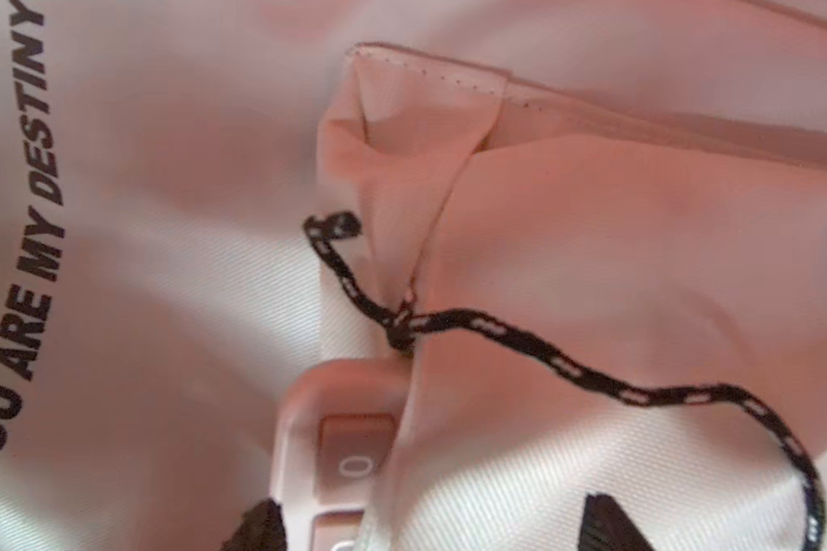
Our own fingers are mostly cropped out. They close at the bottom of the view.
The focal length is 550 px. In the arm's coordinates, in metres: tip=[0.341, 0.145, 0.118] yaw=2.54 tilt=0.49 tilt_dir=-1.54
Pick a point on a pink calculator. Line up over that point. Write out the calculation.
Pink calculator: at (326, 444)
Going straight down, the gripper lands at: (456, 470)
Error right in the picture ≈ -0.025 m
Error up in the picture ≈ 0.006 m
Picture right, in the arm's axes = (cos(yaw), sin(yaw)) = (cos(2.54), sin(2.54)) = (-0.824, 0.566)
Picture up, in the arm's axes = (-sin(yaw), cos(yaw)) = (-0.566, -0.824)
Move = error right × picture right + error up × picture up = -0.025 × (-0.824, 0.566) + 0.006 × (-0.566, -0.824) = (0.017, -0.019) m
Goal = tip + move = (0.341, 0.145) + (0.017, -0.019) = (0.358, 0.126) m
Length of the move = √(0.017² + (-0.019)²) = 0.025 m
Lined up already (within 0.02 m)? 0.025 ≥ 0.02, so no
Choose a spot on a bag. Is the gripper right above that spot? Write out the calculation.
Bag: at (743, 75)
Going straight down, the gripper lands at: (456, 470)
Error right in the picture ≈ 0.060 m
Error up in the picture ≈ 0.079 m
Picture right, in the arm's axes = (cos(yaw), sin(yaw)) = (cos(2.54), sin(2.54)) = (-0.824, 0.566)
Picture up, in the arm's axes = (-sin(yaw), cos(yaw)) = (-0.566, -0.824)
Move = error right × picture right + error up × picture up = 0.060 × (-0.824, 0.566) + 0.079 × (-0.566, -0.824) = (-0.094, -0.031) m
Goal = tip + move = (0.341, 0.145) + (-0.094, -0.031) = (0.247, 0.114) m
Length of the move = √((-0.094)² + (-0.031)²) = 0.099 m
Lined up (within 0.02 m)? 0.099 ≥ 0.02, so no
